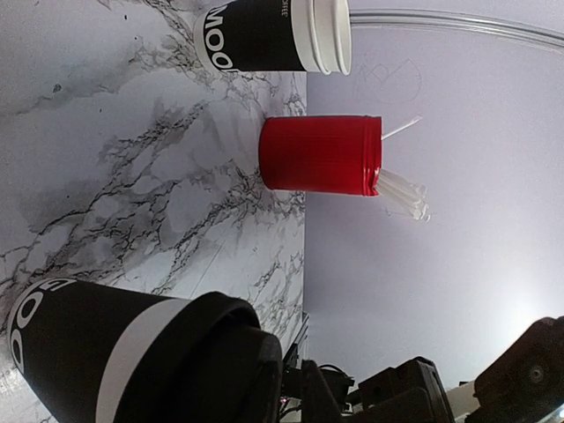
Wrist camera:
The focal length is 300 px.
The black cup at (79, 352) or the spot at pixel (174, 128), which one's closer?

The black cup at (79, 352)

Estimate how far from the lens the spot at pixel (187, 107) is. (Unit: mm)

About 228 millimeters

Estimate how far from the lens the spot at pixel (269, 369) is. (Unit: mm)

About 84 millimeters

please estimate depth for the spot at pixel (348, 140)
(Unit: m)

About 0.343 meters

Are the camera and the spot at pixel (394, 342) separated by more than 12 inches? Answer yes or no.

Yes

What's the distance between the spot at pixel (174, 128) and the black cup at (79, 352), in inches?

About 7.3 inches

